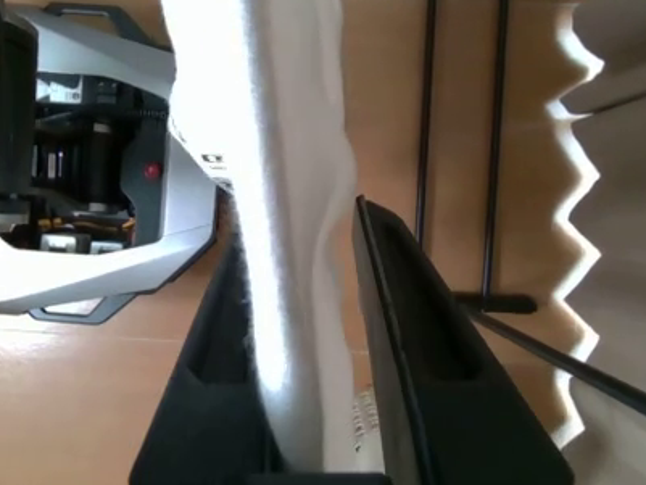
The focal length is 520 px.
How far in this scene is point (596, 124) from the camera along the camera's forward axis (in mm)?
1143

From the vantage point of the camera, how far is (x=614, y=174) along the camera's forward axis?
112.8cm

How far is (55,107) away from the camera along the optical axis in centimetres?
96.4

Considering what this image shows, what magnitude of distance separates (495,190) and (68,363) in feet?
3.360

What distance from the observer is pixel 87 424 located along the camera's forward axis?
1.149 metres

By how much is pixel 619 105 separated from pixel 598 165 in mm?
129

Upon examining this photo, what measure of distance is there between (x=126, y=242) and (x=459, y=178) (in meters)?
0.720

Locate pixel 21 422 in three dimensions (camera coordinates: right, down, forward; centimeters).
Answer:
(-70.0, 42.0, 114.1)

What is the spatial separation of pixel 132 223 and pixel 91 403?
444 mm

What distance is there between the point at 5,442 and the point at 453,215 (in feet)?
3.766

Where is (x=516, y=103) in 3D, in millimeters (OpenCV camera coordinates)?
(407, -295, 1142)

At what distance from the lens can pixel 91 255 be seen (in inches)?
39.60

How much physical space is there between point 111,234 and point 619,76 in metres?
1.071

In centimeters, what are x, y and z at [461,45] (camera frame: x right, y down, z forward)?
(28.9, -41.5, 112.4)

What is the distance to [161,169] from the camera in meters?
1.039

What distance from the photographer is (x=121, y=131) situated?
102.0cm

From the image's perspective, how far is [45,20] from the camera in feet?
3.018

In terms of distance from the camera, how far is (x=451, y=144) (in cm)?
114.2
